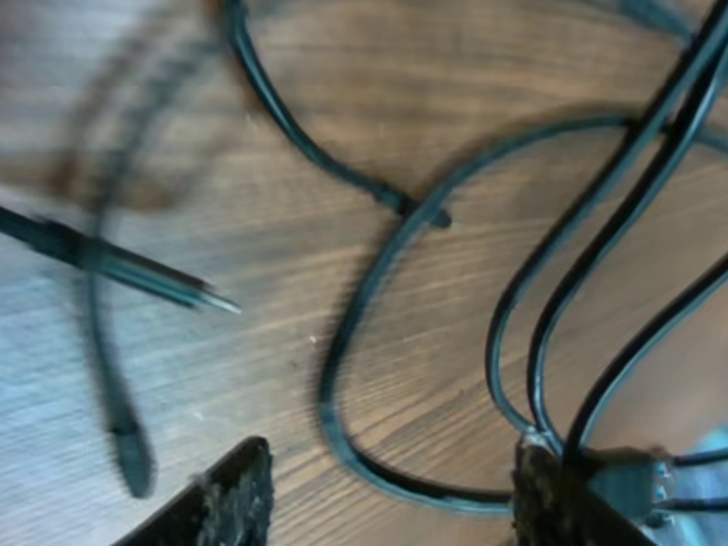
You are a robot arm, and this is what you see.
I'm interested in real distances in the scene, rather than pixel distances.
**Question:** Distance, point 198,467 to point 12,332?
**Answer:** Straight line: 7.6cm.

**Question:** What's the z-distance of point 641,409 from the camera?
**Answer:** Estimated at 39.4cm.

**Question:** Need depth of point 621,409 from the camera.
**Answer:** About 37.1cm.

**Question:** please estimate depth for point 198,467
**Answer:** It's roughly 17.9cm from the lens.

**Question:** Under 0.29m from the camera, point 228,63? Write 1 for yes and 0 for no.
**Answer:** 1

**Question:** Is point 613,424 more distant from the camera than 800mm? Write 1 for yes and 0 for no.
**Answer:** 0

